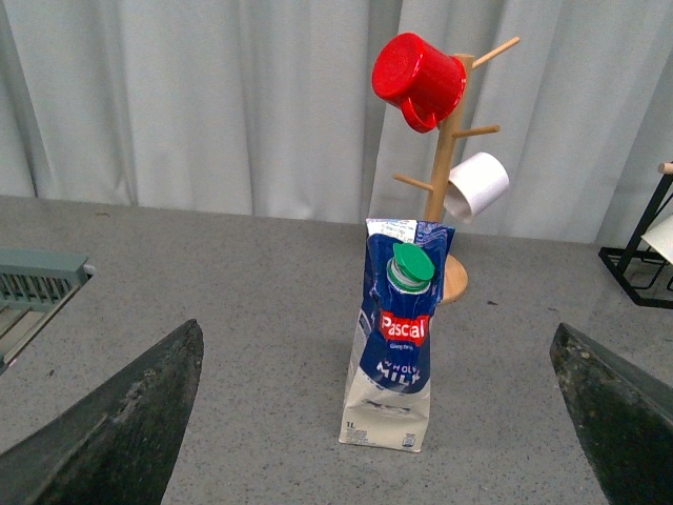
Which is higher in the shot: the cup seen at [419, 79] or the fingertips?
The cup seen at [419, 79].

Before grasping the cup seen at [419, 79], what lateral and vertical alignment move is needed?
Right: 6.9 cm, then up: 1.9 cm.

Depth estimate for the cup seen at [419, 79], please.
39.2 cm.

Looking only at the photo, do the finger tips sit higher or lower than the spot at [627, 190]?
Lower.

